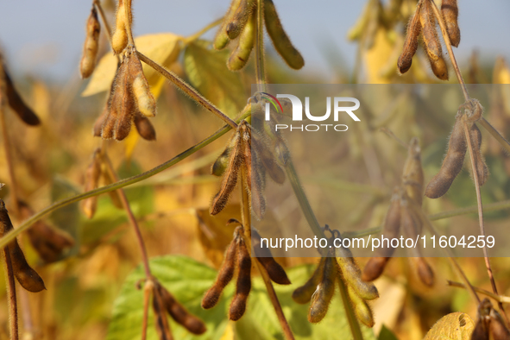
the dried soybean pod at <229, 174> / the plant stem at <130, 216> distance - 13 centimetres
the green leaf at <214, 77> depth (from camera) - 45 centimetres
the yellow leaf at <147, 47>-the fuzzy soybean pod at <387, 233> closer to camera - The fuzzy soybean pod
distance from camera to the brown twig at <186, 89> - 32 centimetres
distance camera to the spot at pixel <442, 180> - 32 centimetres
